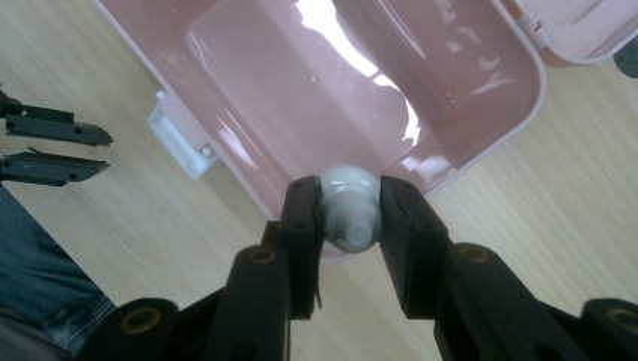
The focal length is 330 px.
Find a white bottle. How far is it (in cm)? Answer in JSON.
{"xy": [346, 206], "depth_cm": 9.2}
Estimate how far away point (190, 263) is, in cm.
30.6
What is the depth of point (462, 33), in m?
0.196
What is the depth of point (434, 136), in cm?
28.3
